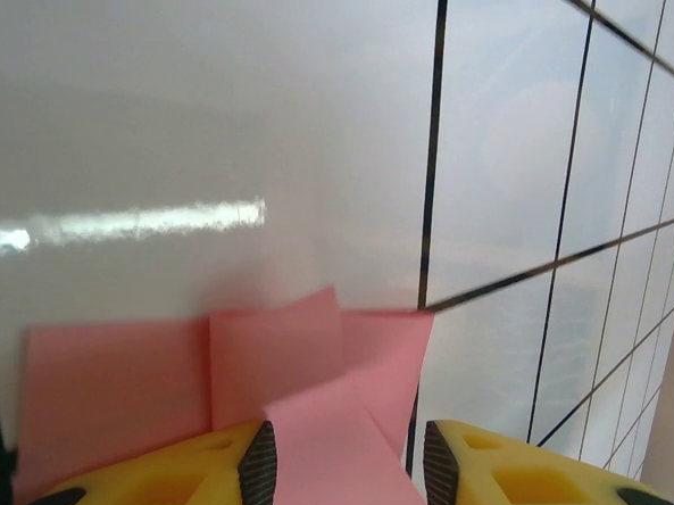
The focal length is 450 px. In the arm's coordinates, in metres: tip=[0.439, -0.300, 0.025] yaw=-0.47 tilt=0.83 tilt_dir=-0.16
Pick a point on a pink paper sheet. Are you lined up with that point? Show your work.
Pink paper sheet: at (346, 491)
Going straight down, the gripper lands at: (309, 417)
Offset right in the image ≈ 0.012 m
Offset up in the image ≈ -0.026 m
Image right, in the arm's axes = (cos(yaw), sin(yaw)) = (cos(-0.47), sin(-0.47)) = (0.892, -0.453)
Image up, in the arm's axes = (-sin(yaw), cos(yaw)) = (0.453, 0.892)
Move = offset right × image right + offset up × image up = 0.012 × (0.892, -0.453) + (-0.026) × (0.453, 0.892) = (-0.001, -0.029) m
New position = tip + move = (0.439, -0.300) + (-0.001, -0.029) = (0.438, -0.329) m
Length of the move = √((-0.001)² + (-0.029)²) = 0.029 m
Lined up (within 0.02 m)? 0.029 ≥ 0.02, so no
